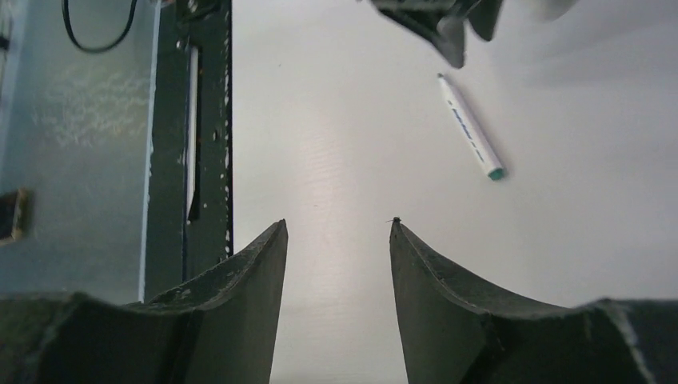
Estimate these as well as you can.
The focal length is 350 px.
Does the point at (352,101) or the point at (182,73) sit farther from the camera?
point at (182,73)
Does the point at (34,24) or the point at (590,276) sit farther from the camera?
point at (34,24)
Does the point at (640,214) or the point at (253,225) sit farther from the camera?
point at (253,225)
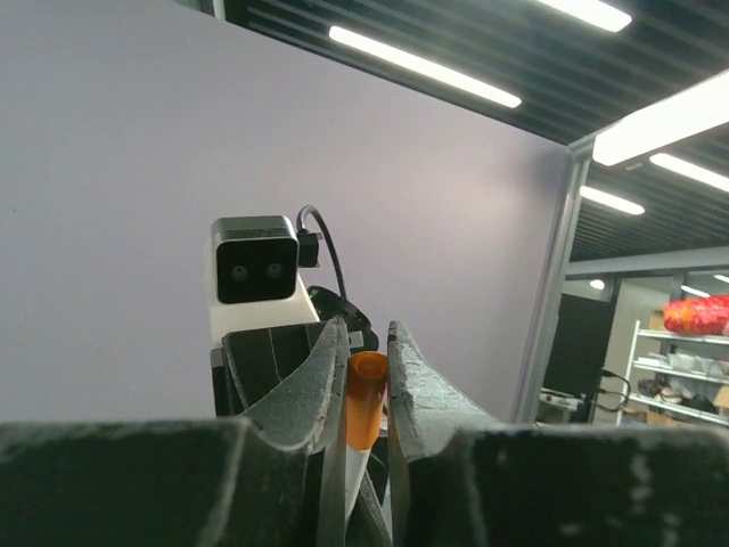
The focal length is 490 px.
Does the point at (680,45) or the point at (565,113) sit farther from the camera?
point at (565,113)
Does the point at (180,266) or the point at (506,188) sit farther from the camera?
point at (506,188)
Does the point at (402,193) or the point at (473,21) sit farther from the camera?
point at (473,21)
